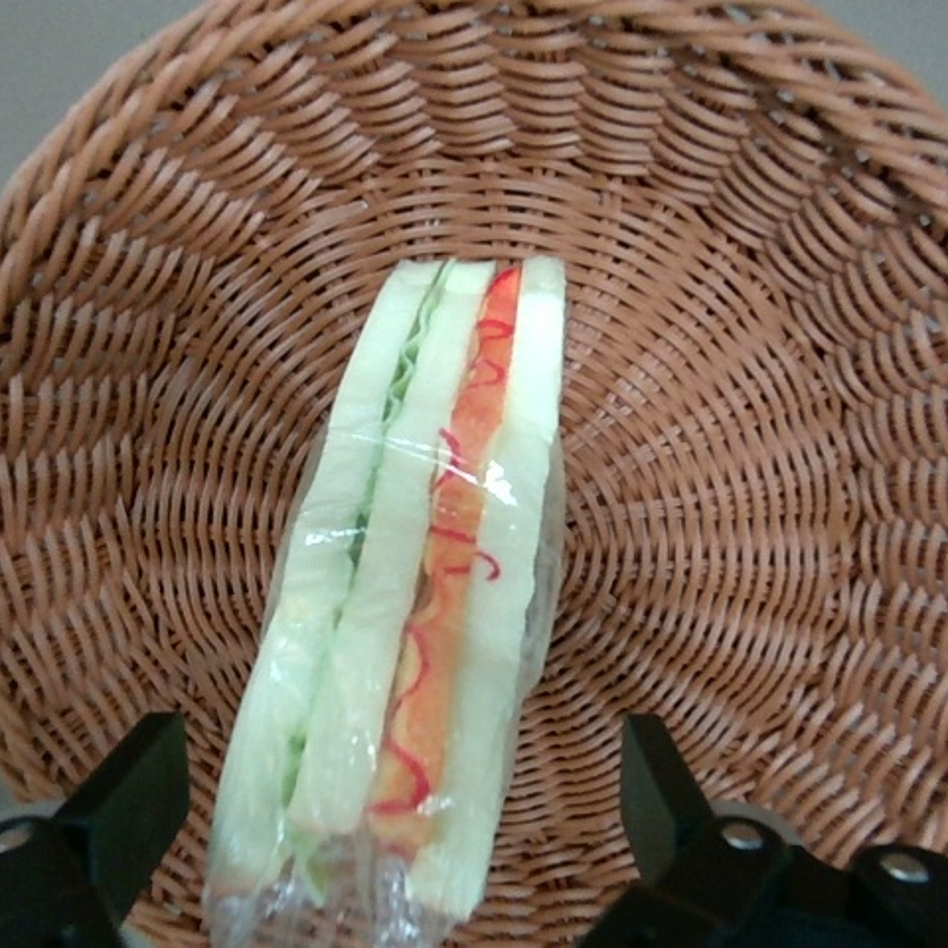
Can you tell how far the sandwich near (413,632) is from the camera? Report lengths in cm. 14.0
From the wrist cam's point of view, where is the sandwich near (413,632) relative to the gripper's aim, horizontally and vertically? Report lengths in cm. right 0.2 and up 2.9
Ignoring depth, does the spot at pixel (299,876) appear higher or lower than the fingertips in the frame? lower
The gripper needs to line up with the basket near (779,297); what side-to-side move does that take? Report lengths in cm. right 9.9
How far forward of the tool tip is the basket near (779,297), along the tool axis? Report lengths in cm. 6.6
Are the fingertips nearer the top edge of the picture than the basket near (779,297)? no
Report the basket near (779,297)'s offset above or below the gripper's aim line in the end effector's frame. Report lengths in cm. up 9.5
